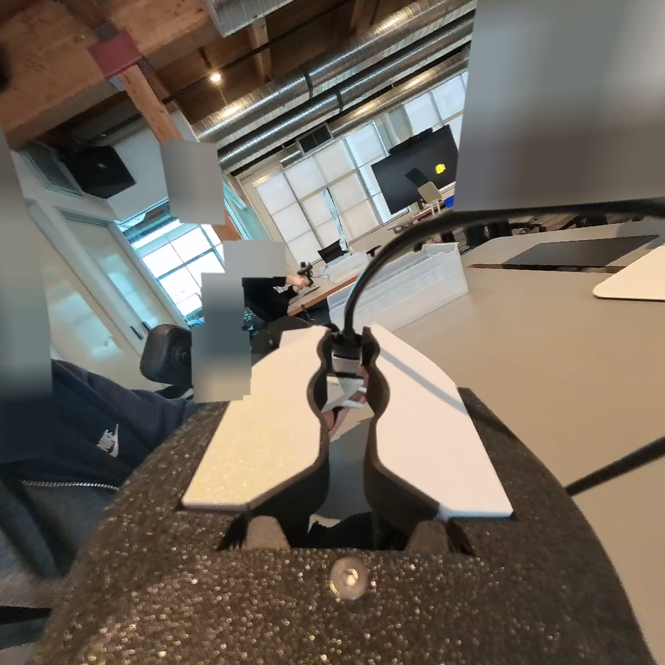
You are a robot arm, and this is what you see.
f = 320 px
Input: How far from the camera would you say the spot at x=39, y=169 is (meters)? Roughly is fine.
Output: The depth is 3.20 m.
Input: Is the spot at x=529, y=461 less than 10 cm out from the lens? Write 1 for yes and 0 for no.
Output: 1
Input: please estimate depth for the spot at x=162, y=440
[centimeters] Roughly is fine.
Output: That's 42 cm.
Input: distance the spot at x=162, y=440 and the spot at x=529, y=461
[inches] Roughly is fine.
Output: 18 in or so.
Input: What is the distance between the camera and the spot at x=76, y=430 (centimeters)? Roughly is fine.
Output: It's 34 cm away.
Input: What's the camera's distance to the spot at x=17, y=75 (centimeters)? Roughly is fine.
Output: Around 273 cm.
